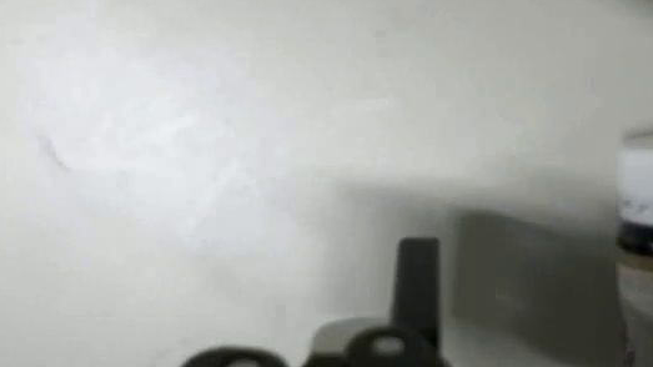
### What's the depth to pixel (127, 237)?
194 millimeters

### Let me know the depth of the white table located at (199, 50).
184 millimeters

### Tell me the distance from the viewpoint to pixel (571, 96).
175 millimeters

